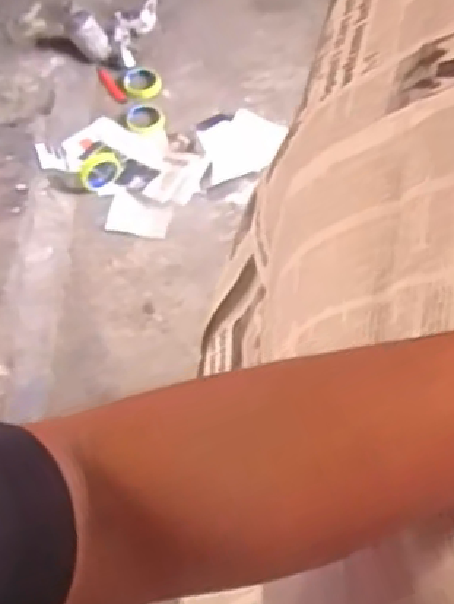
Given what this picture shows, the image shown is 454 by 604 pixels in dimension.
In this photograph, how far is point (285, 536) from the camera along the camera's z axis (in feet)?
0.999

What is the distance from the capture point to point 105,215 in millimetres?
1837

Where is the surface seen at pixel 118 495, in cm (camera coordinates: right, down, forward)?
(-4.0, 7.2, 31.3)

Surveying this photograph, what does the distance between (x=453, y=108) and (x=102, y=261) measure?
134.4 cm

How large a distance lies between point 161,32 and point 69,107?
0.346 metres

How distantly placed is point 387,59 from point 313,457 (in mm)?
366

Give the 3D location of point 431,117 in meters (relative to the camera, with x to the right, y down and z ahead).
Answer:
(0.120, -0.108, 0.498)

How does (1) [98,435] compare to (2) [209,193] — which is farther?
(2) [209,193]

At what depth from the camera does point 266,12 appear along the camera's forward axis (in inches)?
85.93

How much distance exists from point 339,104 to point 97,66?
1541mm

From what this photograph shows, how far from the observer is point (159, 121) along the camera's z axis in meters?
1.976

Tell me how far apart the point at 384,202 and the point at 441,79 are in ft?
0.286

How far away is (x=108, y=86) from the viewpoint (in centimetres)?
202.3

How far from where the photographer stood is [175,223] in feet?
5.996

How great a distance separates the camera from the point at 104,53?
6.667 ft

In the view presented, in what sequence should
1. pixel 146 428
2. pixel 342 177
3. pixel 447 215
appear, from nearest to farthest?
pixel 146 428 → pixel 447 215 → pixel 342 177

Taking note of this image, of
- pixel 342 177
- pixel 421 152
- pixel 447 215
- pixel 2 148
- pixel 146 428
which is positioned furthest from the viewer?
pixel 2 148

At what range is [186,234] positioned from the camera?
1.809 m

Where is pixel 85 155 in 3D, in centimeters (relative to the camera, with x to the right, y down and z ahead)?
(-31.7, -32.8, 189.7)

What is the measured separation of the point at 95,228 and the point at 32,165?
0.201 metres

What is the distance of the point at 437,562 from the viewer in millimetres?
323

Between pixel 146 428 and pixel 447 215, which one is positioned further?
pixel 447 215

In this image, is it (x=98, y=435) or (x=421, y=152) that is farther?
(x=421, y=152)
